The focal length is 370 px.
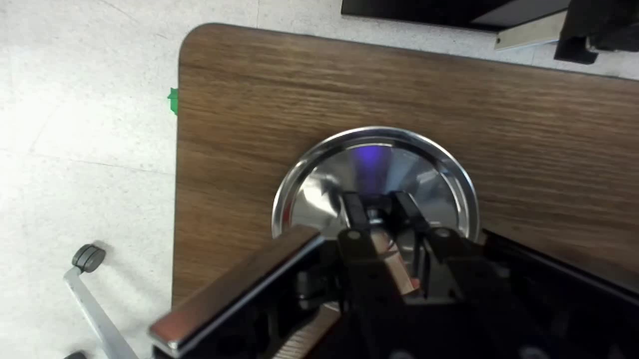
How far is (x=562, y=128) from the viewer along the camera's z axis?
0.157 meters

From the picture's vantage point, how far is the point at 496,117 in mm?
158

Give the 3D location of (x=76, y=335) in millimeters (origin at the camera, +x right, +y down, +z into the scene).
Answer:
(-733, 468, 1105)

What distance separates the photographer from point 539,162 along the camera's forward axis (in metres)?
0.162

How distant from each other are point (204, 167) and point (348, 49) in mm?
86

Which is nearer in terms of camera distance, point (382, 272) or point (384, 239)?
point (382, 272)

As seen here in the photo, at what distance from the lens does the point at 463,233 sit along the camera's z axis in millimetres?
167

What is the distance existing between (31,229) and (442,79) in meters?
1.237

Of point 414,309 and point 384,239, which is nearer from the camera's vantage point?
point 414,309

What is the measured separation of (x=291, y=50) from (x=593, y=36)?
0.161 meters

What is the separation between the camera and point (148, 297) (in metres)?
1.041

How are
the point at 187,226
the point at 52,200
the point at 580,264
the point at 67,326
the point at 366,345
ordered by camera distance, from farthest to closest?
the point at 67,326 → the point at 52,200 → the point at 187,226 → the point at 580,264 → the point at 366,345

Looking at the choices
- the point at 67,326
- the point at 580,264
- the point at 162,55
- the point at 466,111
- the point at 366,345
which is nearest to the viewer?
the point at 366,345

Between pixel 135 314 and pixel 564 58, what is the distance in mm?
1179

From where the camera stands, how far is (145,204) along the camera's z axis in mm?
968

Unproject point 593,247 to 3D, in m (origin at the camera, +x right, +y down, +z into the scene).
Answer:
(0.126, 0.031, 0.169)

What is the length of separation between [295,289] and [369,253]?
0.026 meters

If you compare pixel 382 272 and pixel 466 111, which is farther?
pixel 466 111

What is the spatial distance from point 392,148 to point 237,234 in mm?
87

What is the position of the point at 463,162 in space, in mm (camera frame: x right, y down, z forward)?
(64, -8, 164)

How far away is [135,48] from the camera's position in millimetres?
867

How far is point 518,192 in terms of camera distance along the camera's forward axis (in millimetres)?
165

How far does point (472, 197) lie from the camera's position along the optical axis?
0.531ft
